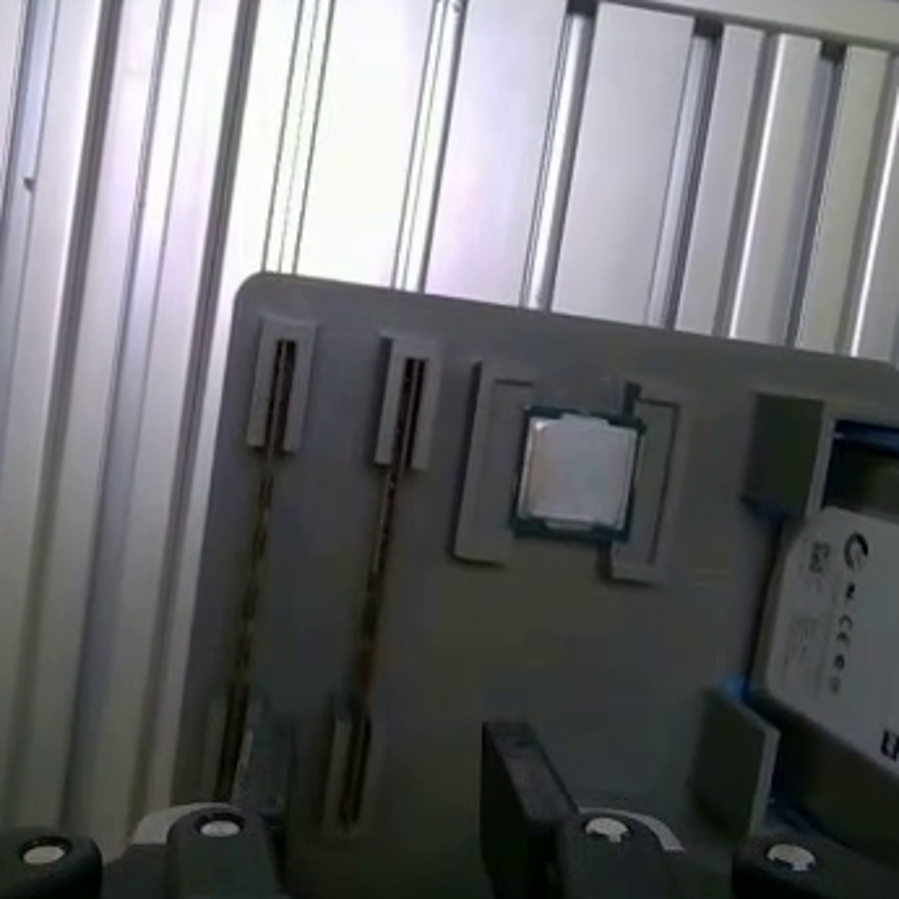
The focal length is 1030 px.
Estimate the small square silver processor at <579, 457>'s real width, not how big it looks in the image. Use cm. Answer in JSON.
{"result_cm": 3}
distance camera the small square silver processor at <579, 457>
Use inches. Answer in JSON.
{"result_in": 12}
